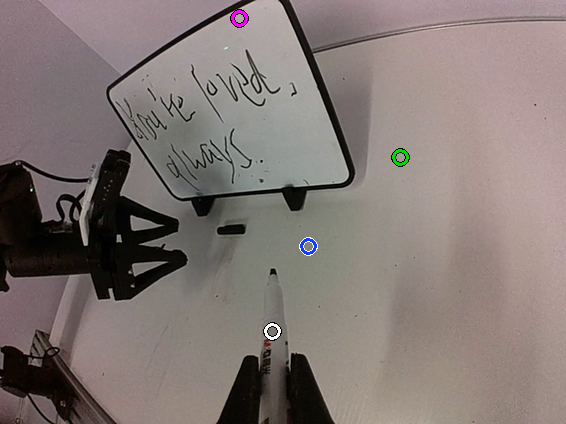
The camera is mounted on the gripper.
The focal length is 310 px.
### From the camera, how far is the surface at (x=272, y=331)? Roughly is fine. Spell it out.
Ten centimetres

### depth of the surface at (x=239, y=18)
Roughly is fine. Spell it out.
Twenty-three centimetres

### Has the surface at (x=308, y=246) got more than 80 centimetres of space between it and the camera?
No

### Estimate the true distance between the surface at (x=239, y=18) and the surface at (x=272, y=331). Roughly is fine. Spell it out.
Twenty-five centimetres

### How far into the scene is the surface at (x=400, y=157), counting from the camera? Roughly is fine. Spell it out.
Thirty-two centimetres

